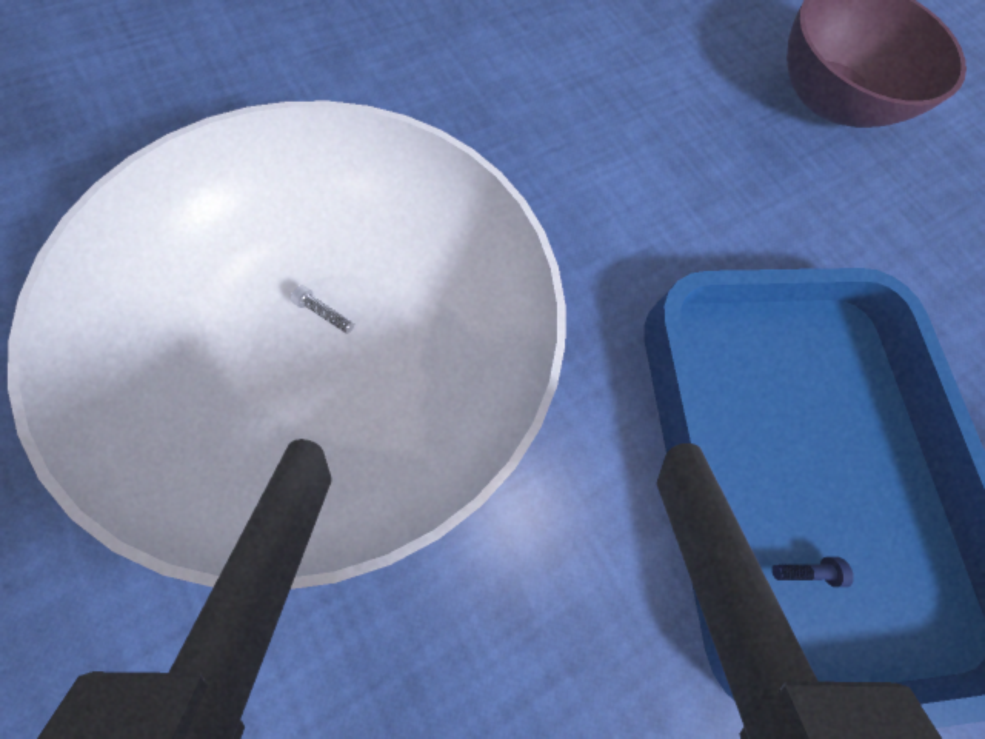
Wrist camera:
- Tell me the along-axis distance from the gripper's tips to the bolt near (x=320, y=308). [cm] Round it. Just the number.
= 9
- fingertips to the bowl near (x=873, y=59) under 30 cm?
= No.
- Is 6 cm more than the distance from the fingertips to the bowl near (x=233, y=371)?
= No.
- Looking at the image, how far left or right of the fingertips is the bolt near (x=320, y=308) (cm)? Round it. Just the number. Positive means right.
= -8
